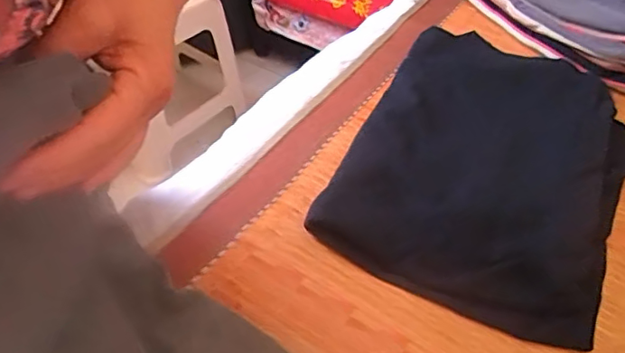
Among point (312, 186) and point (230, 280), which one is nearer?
point (230, 280)

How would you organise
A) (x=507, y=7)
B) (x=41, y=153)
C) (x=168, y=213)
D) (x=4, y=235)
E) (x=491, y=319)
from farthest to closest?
(x=507, y=7) → (x=168, y=213) → (x=491, y=319) → (x=4, y=235) → (x=41, y=153)

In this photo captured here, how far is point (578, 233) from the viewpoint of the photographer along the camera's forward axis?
1.472ft

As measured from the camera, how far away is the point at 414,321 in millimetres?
433

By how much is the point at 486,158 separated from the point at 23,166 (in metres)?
0.389

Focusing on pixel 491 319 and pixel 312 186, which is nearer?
pixel 491 319

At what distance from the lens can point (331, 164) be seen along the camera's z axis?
0.539m

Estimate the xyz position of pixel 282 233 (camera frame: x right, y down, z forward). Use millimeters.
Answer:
(-25, 48, 485)

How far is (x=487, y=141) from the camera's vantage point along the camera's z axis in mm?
533

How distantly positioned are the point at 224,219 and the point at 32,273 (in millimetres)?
185

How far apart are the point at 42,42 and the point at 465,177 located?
36.4 cm

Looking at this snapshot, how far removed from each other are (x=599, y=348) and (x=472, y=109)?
10.16 inches

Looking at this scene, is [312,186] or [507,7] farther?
[507,7]

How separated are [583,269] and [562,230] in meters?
0.038

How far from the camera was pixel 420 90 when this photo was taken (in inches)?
22.72

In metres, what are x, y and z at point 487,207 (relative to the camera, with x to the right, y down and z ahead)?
(0.158, 0.028, 0.485)

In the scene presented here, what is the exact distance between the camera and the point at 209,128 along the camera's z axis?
1227mm

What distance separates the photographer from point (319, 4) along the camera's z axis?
121.2cm

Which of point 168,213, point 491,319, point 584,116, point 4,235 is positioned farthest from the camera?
point 584,116

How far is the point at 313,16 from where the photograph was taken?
1.242 m

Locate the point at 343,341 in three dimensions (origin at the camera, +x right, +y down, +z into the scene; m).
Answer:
(0.025, 0.124, 0.422)

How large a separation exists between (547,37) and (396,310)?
16.04 inches

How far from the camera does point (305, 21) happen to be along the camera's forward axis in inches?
49.85
